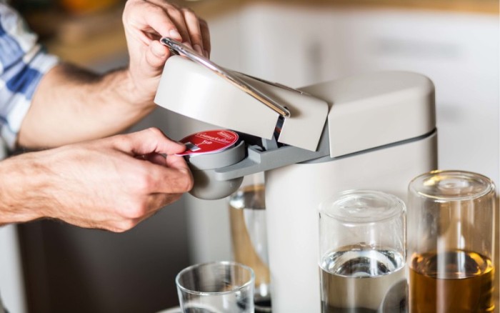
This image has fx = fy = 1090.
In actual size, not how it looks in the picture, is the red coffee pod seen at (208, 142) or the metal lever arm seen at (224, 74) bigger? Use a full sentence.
Between the metal lever arm seen at (224, 74) and the red coffee pod seen at (208, 142), the bigger item is the metal lever arm.
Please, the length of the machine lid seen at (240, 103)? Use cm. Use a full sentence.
At its longest, the machine lid seen at (240, 103) measures roughly 14.8 centimeters.
